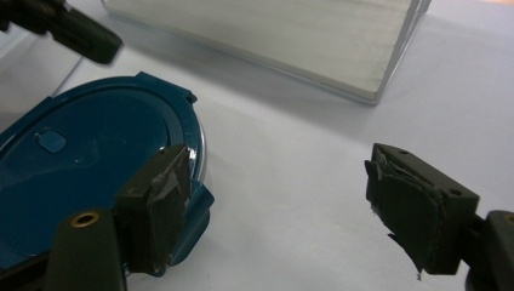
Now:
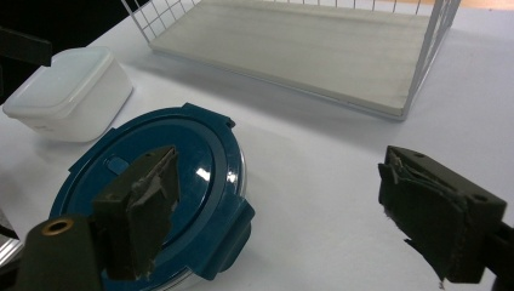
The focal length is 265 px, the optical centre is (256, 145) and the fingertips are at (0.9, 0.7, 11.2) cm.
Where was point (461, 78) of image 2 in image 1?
[433, 64]
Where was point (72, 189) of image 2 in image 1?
out of view
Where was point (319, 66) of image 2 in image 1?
[292, 42]
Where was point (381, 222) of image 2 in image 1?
[349, 210]
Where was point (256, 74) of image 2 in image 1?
[222, 46]
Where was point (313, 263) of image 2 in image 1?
[276, 253]
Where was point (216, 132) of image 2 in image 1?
[173, 107]
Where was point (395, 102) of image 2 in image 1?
[369, 85]
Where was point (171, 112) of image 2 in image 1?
[121, 81]
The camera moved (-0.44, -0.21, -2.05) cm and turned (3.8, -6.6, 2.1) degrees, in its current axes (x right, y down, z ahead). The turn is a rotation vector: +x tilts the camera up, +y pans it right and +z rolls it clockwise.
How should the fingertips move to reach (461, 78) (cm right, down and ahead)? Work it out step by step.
In image 1: (433, 64)
Lens distortion: small
Corrected for the turn = (433, 64) rotated by (-3.8, 6.6, -2.1) degrees = (474, 69)
Parallax in x = 474 - 461 = 13 px
Pixels from centre = 474 - 256 = 218 px
Depth = (focal length * move right - pixels from centre * move ahead) / parallax = (265 * (-0.44) - 218 * (-2.05)) / 13 = (-116.6 - (-446.9)) / 13 = 330.3 / 13 = 25.4 cm
Right of the camera ~ 19.9 cm
Down from the camera ~ -6.5 cm
Offset = (right, down, depth) - fingertips = (19.9, -6.5, 25.4) - (0.9, 0.7, 11.2) = (19.0, -7.2, 14.2) cm
Would the fingertips close on that exact spot? no
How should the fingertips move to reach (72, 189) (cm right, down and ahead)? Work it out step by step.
In image 1: out of view, so can't triangulate
Depth by eye ~ 19.9 cm
Right of the camera ~ -14.0 cm
Down from the camera ~ 3.4 cm
Offset = (right, down, depth) - fingertips = (-14.0, 3.4, 19.9) - (0.9, 0.7, 11.2) = (-14.9, 2.7, 8.7) cm
Would the fingertips close on that exact spot? no
